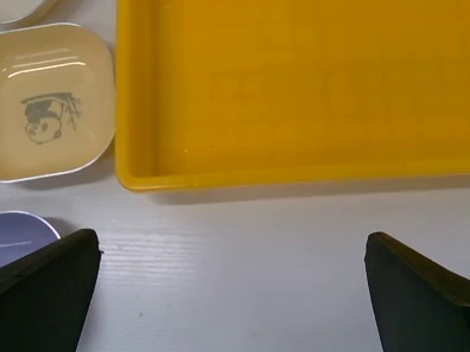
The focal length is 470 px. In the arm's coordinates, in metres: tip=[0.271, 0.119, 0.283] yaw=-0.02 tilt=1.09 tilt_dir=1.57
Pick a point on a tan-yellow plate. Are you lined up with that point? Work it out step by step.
Tan-yellow plate: at (36, 94)
Going straight down, the gripper lands at: (257, 271)
Offset right in the picture: about -0.212 m
Offset up in the picture: about 0.168 m
Picture right, in the arm's axes = (cos(yaw), sin(yaw)) = (cos(-0.02), sin(-0.02)) = (1.000, -0.020)
Picture up, in the arm's axes = (-sin(yaw), cos(yaw)) = (0.020, 1.000)
Move = offset right * picture right + offset up * picture up = -0.212 * (1.000, -0.020) + 0.168 * (0.020, 1.000) = (-0.209, 0.172) m
New position = tip + move = (0.271, 0.119) + (-0.209, 0.172) = (0.062, 0.291) m
Distance to move = sqrt((-0.209)^2 + 0.172^2) = 0.271 m
Lined up (within 0.02 m)? 0.271 >= 0.02, so no
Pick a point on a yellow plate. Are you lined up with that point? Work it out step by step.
Yellow plate: at (362, 44)
Going straight down, the gripper lands at: (257, 271)
Offset right in the picture: about 0.103 m
Offset up in the picture: about 0.217 m
Picture right, in the arm's axes = (cos(yaw), sin(yaw)) = (cos(-0.02), sin(-0.02)) = (1.000, -0.020)
Picture up, in the arm's axes = (-sin(yaw), cos(yaw)) = (0.020, 1.000)
Move = offset right * picture right + offset up * picture up = 0.103 * (1.000, -0.020) + 0.217 * (0.020, 1.000) = (0.107, 0.215) m
New position = tip + move = (0.271, 0.119) + (0.107, 0.215) = (0.378, 0.334) m
Distance to move = sqrt(0.107^2 + 0.215^2) = 0.240 m
Lined up (within 0.02 m)? 0.240 >= 0.02, so no
